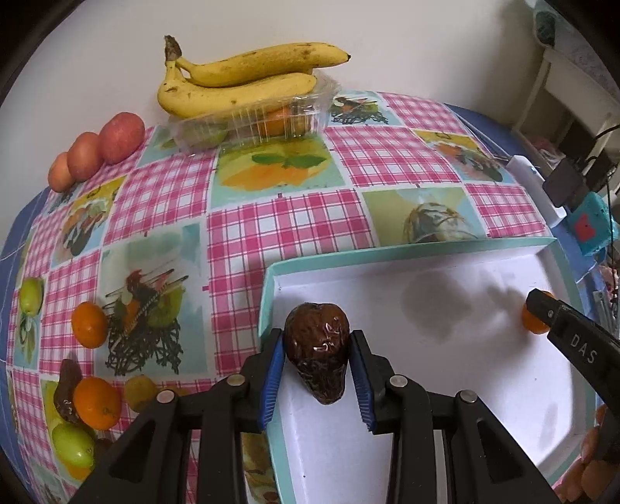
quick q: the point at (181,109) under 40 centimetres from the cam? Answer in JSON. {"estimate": true}
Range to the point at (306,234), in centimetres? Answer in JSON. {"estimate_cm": 17.3}
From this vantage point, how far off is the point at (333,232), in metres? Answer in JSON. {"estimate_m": 0.174}
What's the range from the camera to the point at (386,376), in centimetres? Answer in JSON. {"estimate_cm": 7.9}
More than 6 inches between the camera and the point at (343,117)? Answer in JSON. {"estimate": true}
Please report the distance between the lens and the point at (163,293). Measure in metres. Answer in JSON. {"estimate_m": 0.154}
